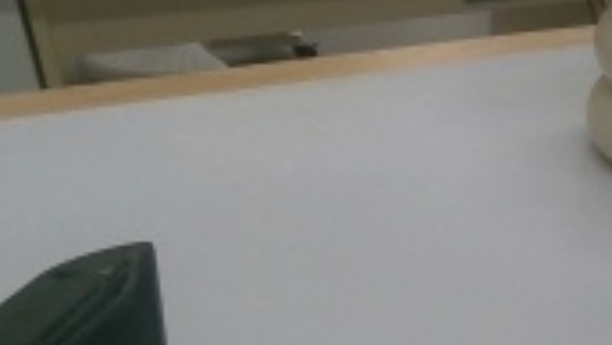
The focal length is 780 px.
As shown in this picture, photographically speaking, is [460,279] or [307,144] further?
[307,144]

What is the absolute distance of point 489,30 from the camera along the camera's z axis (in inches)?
63.38

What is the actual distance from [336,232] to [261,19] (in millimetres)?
1246

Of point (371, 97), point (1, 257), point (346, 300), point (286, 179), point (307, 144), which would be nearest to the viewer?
point (346, 300)

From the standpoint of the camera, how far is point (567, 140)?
0.35 meters

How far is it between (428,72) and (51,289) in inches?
14.75

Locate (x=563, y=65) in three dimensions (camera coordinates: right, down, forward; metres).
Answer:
(0.151, -0.063, 0.438)

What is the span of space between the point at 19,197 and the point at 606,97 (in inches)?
9.59

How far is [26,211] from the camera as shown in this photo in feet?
1.05

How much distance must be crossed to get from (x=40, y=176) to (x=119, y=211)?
0.05 m

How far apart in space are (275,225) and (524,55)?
0.766ft

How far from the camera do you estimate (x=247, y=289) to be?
0.26m

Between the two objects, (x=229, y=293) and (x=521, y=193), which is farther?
(x=521, y=193)

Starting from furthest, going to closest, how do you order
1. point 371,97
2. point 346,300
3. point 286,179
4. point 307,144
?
point 371,97, point 307,144, point 286,179, point 346,300

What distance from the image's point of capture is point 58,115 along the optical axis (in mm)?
404

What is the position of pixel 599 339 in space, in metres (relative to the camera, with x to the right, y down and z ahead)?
(0.089, 0.051, 0.222)

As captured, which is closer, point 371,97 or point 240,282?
point 240,282

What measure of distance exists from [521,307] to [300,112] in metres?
0.18

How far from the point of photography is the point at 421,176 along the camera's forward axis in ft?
1.07

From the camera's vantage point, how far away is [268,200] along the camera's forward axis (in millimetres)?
315

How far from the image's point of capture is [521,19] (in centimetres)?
162.7

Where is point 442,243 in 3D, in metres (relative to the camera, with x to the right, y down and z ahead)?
(0.050, 0.026, 0.279)

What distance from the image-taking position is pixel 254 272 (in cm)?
27.1
